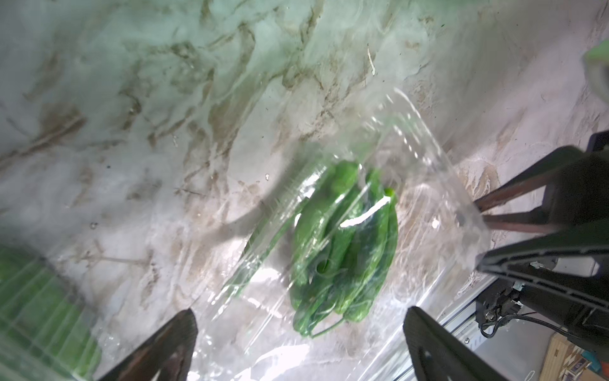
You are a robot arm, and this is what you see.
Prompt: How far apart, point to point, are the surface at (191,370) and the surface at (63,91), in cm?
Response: 19

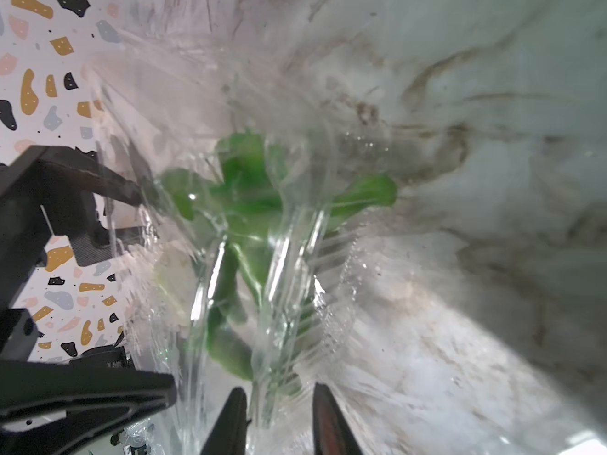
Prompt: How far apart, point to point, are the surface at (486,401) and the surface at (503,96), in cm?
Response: 9

